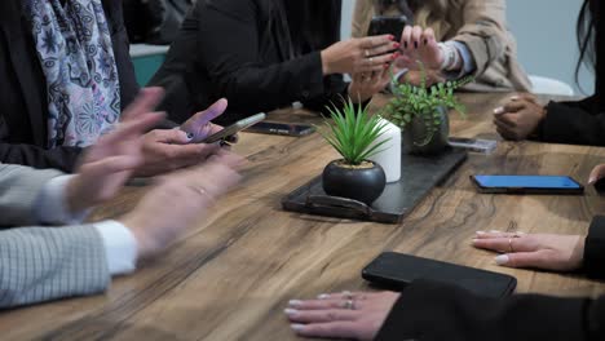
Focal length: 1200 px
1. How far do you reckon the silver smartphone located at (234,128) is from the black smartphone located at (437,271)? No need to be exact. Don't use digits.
forty-two centimetres
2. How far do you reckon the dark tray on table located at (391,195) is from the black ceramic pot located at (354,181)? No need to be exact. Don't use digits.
ten centimetres
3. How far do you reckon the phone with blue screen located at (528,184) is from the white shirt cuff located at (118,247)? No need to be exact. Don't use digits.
sixty-three centimetres
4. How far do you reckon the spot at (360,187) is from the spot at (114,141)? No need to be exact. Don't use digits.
thirty-two centimetres
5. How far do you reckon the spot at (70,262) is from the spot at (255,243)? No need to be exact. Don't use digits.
twenty-five centimetres
